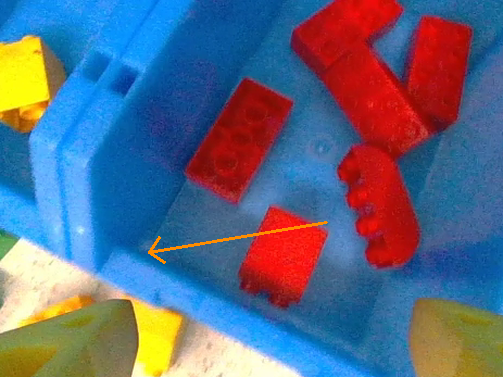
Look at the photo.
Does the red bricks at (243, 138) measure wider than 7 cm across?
no
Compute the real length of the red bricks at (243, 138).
approx. 6.4 cm
